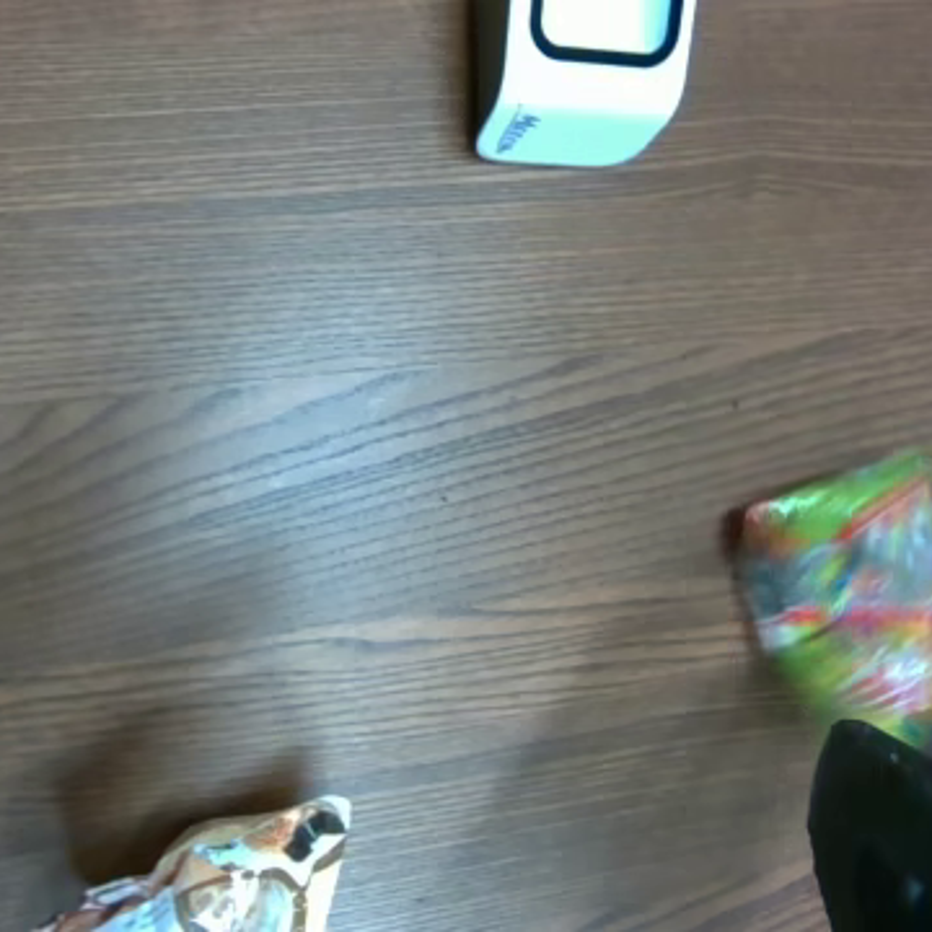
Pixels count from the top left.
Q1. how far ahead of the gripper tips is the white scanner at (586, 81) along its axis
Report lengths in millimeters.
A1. Roughly 344mm

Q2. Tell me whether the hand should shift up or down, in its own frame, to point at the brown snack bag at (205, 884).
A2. Down

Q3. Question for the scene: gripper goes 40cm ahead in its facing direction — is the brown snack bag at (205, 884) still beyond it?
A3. No

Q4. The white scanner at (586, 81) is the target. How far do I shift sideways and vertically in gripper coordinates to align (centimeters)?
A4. Right 10.2cm, up 6.3cm

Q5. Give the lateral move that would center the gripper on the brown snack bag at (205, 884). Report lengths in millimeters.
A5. Left 61mm

